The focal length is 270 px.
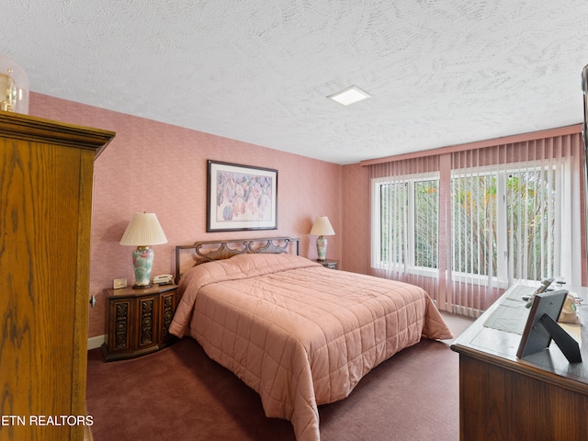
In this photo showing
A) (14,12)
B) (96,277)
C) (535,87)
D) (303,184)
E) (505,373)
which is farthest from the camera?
(303,184)

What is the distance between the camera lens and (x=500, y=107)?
258 cm

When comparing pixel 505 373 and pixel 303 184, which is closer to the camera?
pixel 505 373

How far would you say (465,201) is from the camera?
382 centimetres

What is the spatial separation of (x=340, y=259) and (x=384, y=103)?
3458 mm

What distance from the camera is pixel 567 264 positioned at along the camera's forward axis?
3068mm

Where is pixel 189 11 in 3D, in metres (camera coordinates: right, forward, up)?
(-0.57, 1.45, 1.14)

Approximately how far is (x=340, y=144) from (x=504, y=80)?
211cm

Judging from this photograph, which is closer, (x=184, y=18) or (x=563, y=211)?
(x=184, y=18)

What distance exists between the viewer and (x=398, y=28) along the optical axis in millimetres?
1557

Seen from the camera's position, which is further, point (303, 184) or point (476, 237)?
point (303, 184)

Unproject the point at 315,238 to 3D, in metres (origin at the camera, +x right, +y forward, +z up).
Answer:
(0.40, 4.93, -0.33)

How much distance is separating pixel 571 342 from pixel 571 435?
0.32 meters

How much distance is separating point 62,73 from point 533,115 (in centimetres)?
436

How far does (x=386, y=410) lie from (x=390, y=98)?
2541mm

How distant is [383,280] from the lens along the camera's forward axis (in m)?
3.03

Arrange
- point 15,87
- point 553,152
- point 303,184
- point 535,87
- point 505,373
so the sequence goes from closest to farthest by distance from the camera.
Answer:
1. point 15,87
2. point 505,373
3. point 535,87
4. point 553,152
5. point 303,184

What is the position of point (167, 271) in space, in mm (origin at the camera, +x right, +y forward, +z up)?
(-1490, 3133, -601)

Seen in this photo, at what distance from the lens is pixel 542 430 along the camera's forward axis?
1011mm

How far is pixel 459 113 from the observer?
275 cm

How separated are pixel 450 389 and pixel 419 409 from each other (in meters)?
0.42

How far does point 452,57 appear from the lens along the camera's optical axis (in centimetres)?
181

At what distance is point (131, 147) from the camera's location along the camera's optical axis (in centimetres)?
290
